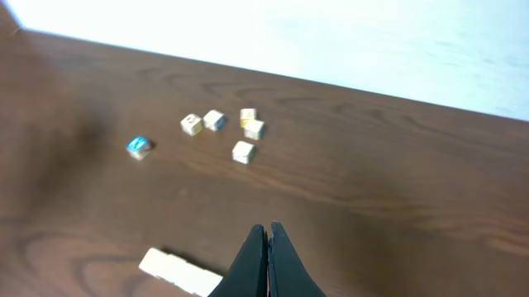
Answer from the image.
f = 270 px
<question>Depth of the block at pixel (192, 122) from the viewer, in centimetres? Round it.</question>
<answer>57</answer>
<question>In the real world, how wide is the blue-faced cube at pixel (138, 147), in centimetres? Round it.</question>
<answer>4</answer>
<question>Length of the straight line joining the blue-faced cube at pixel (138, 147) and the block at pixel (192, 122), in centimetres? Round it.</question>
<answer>12</answer>
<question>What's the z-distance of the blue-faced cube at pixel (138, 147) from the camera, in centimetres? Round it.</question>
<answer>52</answer>
